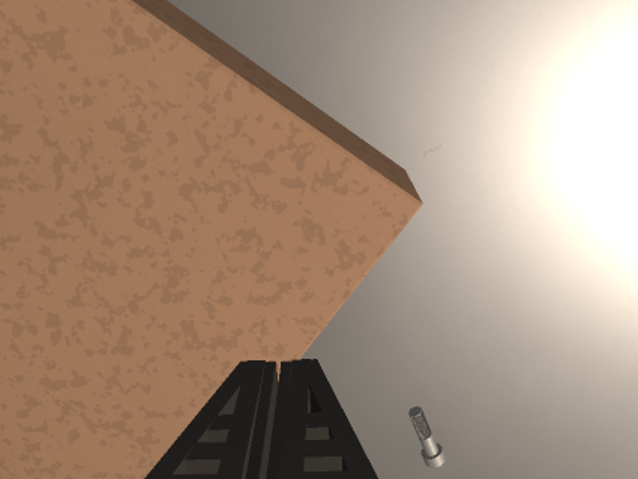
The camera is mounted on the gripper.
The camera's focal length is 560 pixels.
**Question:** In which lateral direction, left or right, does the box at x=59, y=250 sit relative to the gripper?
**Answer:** left

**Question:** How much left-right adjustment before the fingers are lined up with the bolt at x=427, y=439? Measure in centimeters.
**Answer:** 4.2 cm right

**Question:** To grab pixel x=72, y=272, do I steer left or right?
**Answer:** left

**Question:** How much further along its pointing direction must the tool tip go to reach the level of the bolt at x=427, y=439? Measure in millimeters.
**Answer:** ~70 mm

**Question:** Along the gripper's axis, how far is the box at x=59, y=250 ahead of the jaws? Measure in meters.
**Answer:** ~0.045 m

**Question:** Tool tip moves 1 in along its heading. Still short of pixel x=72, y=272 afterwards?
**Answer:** yes

